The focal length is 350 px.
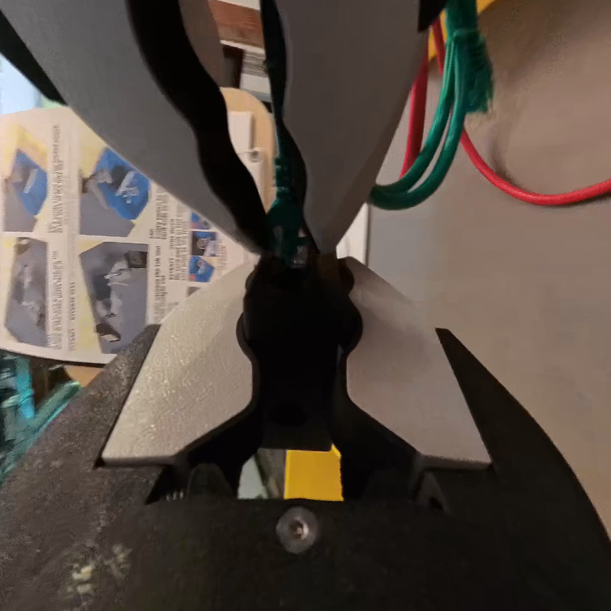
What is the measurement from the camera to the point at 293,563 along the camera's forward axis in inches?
1.89

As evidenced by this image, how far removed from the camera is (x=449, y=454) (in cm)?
6.6

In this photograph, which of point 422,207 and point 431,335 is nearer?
point 431,335

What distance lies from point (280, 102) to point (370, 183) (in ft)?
0.090

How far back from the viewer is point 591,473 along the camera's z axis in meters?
0.185

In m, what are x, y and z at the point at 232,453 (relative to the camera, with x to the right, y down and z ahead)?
(-0.015, 0.030, 0.073)

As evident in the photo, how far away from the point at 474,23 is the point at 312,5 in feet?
0.192

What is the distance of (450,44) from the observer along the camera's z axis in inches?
3.48

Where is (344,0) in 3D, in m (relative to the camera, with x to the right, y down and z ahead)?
(0.006, -0.045, 0.049)

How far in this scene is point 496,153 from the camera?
0.236 meters

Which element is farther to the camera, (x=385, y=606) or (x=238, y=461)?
(x=238, y=461)

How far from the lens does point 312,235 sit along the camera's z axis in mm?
87

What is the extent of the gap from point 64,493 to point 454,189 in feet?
0.971

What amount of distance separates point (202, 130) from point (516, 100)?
0.792 feet

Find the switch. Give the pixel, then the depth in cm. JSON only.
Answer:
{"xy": [296, 357], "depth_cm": 9.3}

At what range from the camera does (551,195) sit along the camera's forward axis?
0.194 m

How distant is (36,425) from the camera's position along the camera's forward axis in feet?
13.870
